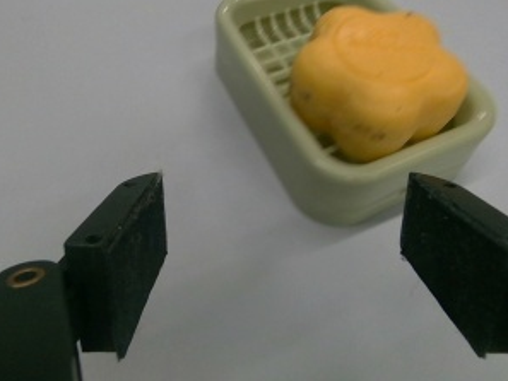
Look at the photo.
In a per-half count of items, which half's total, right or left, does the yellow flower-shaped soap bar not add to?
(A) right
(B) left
(B)
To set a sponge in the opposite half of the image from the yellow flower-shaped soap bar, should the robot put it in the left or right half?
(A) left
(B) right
(A)
